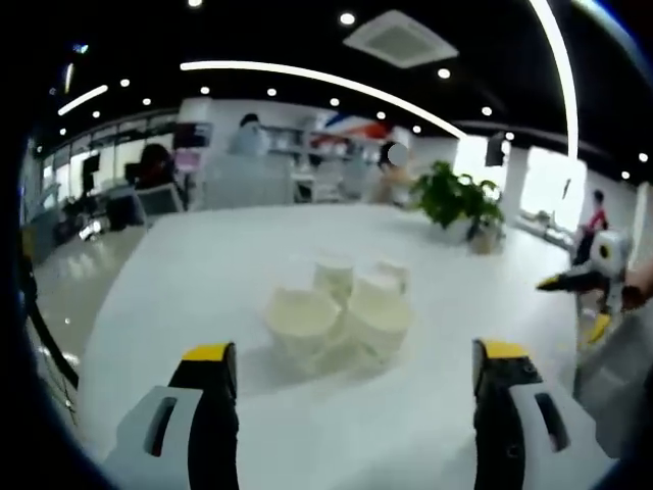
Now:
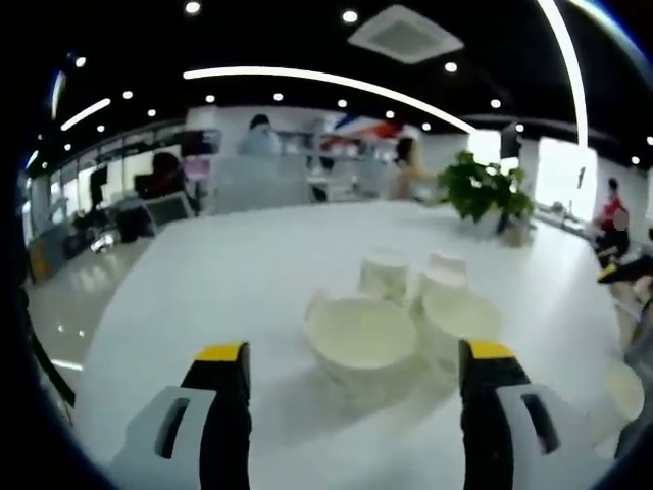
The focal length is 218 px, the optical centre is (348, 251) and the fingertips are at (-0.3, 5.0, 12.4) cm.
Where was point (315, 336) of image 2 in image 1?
[271, 318]
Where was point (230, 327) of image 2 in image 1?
[214, 313]
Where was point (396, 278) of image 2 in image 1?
[342, 278]
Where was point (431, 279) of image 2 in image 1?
[368, 281]
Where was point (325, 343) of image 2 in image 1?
[278, 324]
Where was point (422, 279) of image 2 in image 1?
[361, 281]
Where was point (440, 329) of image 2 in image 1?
[365, 322]
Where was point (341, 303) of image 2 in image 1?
[292, 294]
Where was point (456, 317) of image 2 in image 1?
[379, 315]
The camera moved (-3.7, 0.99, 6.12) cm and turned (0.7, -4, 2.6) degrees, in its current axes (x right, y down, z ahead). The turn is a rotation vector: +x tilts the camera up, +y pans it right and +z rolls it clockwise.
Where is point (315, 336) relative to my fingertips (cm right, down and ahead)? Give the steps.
In image 1: (271, 318)
Lens distortion: too large to triangulate
Depth by eye ≈ 13.9 cm
Right of the camera ≈ -2.2 cm
Down from the camera ≈ 5.8 cm
Offset = (right, down, depth) − fingertips = (-2.2, 5.8, 13.9) − (-0.3, 5.0, 12.4) = (-1.9, 0.8, 1.5) cm
Between the fingers? maybe
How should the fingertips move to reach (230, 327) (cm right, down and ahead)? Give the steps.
In image 1: (214, 313)
Lens distortion: too large to triangulate
Depth by eye ≈ 23.4 cm
Right of the camera ≈ -15.0 cm
Down from the camera ≈ 9.6 cm
Offset = (right, down, depth) − fingertips = (-15.0, 9.6, 23.4) − (-0.3, 5.0, 12.4) = (-14.7, 4.6, 11.0) cm
Between the fingers? no
